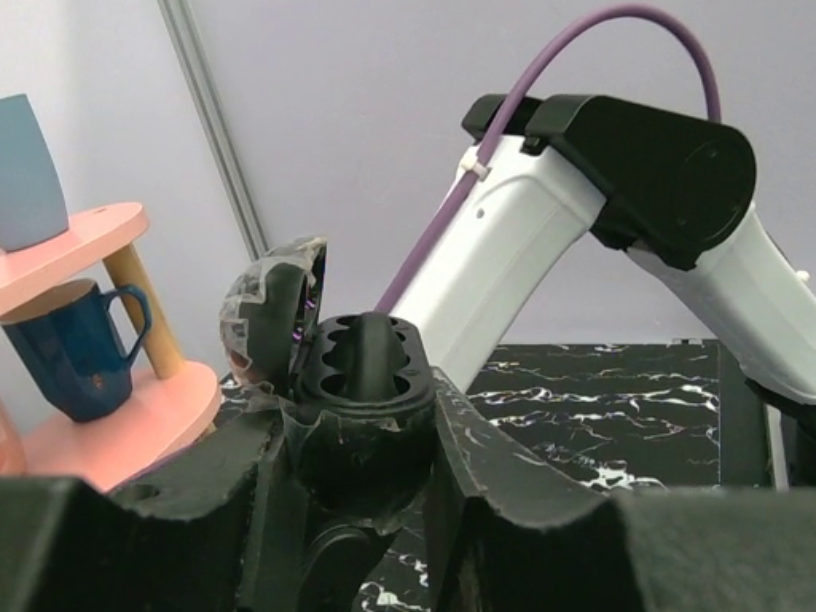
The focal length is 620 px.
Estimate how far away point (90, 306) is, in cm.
52.2
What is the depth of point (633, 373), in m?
0.733
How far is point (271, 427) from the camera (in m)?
0.101
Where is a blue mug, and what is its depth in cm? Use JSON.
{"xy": [62, 333], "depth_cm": 50.4}
